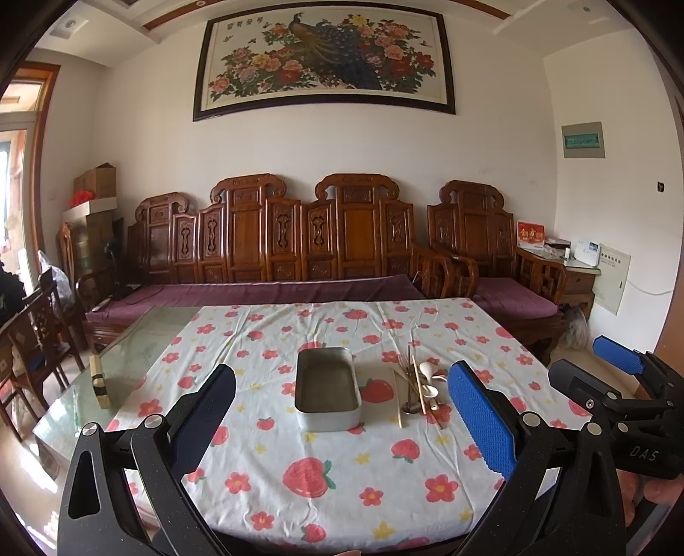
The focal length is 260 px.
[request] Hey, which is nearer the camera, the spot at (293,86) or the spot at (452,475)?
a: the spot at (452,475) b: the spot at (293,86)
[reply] a
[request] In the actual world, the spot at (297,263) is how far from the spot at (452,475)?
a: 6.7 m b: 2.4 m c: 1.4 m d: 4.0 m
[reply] c
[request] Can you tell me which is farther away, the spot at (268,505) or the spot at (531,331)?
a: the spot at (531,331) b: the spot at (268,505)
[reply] a
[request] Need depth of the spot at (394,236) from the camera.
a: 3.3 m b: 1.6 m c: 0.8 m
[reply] b
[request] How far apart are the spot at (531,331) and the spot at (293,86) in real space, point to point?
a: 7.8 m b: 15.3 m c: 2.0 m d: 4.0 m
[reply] c
